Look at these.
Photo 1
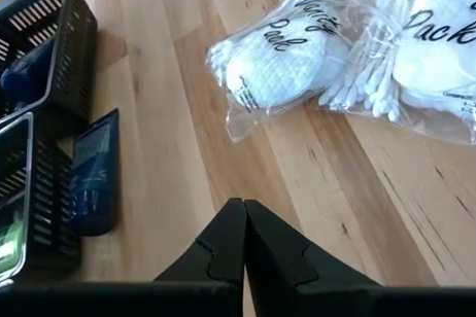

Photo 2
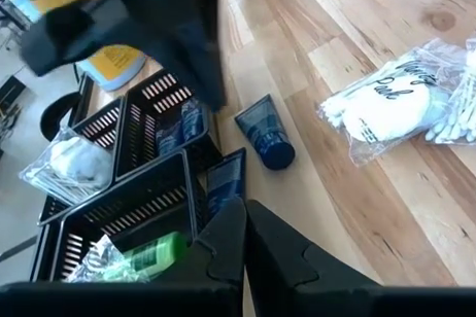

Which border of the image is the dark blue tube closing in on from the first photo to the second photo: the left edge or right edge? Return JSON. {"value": "right edge"}
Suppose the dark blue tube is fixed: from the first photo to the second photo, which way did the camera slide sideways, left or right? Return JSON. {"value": "left"}
